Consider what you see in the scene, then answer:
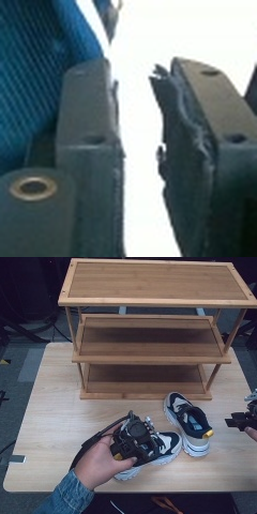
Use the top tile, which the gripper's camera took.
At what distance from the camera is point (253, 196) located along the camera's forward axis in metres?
0.086

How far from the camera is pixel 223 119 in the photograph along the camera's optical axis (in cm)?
9.2

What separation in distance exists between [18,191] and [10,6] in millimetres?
66

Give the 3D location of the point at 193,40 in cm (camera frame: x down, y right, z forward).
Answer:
(-3.5, 2.6, 21.4)

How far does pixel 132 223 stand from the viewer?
206 mm

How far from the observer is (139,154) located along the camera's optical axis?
0.207 meters

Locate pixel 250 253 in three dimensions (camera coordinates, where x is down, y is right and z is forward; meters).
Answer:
(0.020, 0.019, 0.087)

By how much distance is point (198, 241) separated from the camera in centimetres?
9.1

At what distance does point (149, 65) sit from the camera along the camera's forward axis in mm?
210

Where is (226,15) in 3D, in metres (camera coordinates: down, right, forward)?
(-0.046, 0.039, 0.218)

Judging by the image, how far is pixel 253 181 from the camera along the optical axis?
0.086m

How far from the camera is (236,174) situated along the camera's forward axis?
0.280 feet

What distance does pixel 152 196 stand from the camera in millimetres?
208
